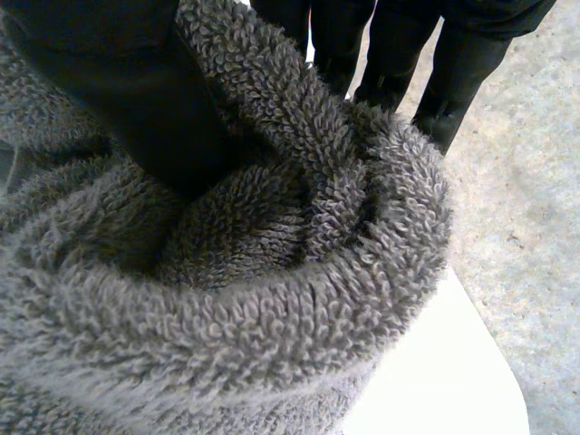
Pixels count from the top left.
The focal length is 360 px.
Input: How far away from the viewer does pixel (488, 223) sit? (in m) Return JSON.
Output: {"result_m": 0.574}
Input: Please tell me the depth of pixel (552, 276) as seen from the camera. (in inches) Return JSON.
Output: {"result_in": 21.3}
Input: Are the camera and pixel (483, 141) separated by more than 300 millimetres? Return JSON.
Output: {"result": true}
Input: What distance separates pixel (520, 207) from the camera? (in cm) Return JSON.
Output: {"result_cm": 54.7}
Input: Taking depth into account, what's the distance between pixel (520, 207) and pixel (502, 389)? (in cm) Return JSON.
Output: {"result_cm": 26.9}
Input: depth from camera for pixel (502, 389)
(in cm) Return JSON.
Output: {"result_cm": 49.7}
